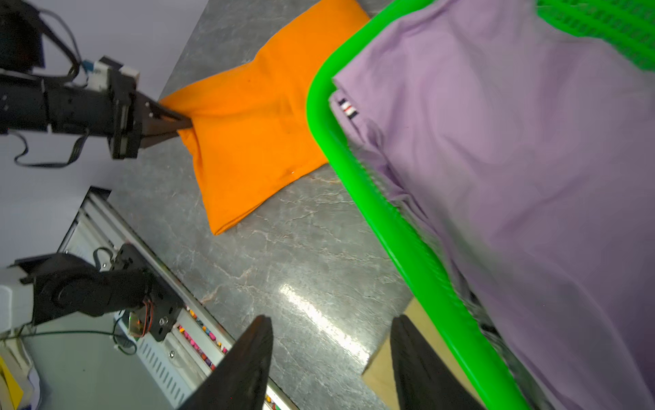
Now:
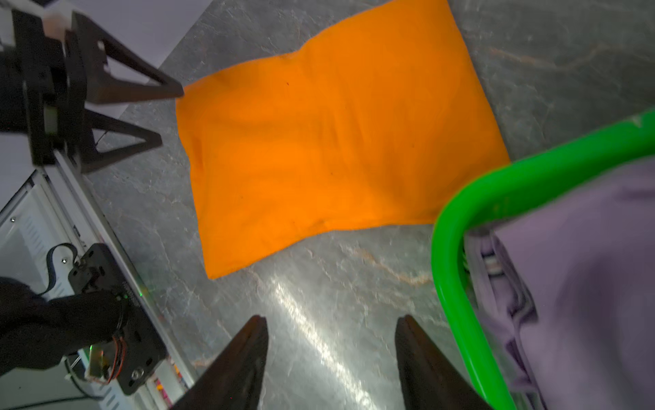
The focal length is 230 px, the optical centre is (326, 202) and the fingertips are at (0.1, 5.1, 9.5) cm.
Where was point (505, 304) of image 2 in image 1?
[367, 136]
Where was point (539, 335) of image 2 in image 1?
[399, 154]
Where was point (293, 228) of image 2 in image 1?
[268, 180]
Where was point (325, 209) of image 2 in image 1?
[288, 159]
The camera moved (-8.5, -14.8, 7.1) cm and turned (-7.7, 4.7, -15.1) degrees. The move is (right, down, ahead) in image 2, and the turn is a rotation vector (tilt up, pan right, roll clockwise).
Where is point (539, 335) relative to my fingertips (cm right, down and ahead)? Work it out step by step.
Match in image 1: (399, 154)
Lens distortion: small
With the camera's turn undone = (399, 154) rotated by (7.7, -4.7, 15.1) degrees = (395, 141)
Disparity in y = 141 - 335 = -194 px
Pixels from centre = 141 - 202 = -61 px
Depth = (focal length · move down - pixels from centre · move ahead) / disparity = (230 · (-14.8) - (-61) · 7.1) / (-194) = (-3404 - (-433.1)) / (-194) = -2970.9 / (-194) = 15.3 cm
Right of the camera ≈ 14.2 cm
Down from the camera ≈ 8.3 cm
From the fingertips = (right, down, depth) - fingertips = (14.2, 8.3, 15.3) - (0.1, 5.1, 9.5) = (14.1, 3.2, 5.8) cm
Between the fingers? no
